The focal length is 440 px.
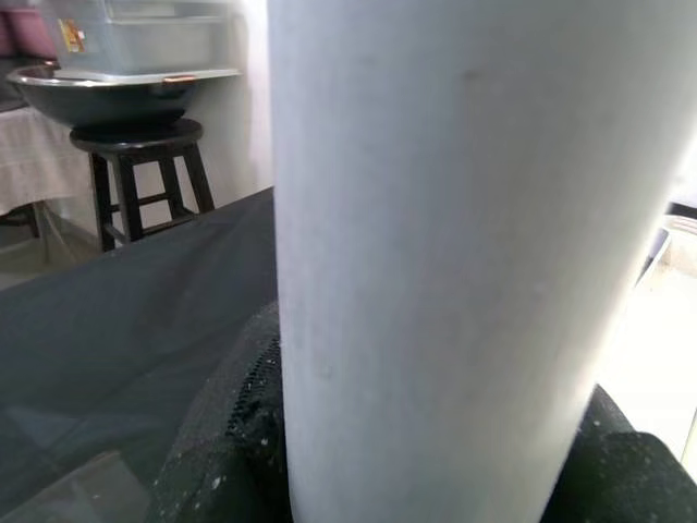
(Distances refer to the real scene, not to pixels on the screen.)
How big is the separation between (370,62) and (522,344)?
0.04 metres

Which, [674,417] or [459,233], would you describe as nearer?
[459,233]

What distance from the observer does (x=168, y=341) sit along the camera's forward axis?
30.1 centimetres

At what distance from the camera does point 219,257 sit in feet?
1.29

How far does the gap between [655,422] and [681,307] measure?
0.11 metres

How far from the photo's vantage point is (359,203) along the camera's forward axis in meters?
0.05

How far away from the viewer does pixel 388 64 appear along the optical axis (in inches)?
1.62

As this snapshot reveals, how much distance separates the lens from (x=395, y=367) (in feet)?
0.18

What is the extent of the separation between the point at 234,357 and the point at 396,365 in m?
0.03

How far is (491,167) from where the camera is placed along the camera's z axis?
0.04 meters

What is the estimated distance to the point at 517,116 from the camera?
0.04 meters

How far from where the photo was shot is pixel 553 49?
0.04 m

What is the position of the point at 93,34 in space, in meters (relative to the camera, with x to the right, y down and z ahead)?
(-0.471, -0.410, 0.820)

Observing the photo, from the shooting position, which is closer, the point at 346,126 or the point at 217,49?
the point at 346,126

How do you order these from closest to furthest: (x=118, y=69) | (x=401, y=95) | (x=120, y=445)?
(x=401, y=95), (x=120, y=445), (x=118, y=69)

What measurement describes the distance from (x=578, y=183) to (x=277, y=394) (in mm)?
46

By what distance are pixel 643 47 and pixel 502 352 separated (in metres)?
0.03

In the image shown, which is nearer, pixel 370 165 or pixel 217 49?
pixel 370 165

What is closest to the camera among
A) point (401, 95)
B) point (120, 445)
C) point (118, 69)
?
point (401, 95)

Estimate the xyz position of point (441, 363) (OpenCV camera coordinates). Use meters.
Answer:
(0.011, 0.013, 0.054)

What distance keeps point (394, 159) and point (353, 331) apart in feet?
0.07

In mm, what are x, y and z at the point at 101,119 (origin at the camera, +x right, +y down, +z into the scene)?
(-464, -258, 833)

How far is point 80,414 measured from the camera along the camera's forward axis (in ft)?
0.82
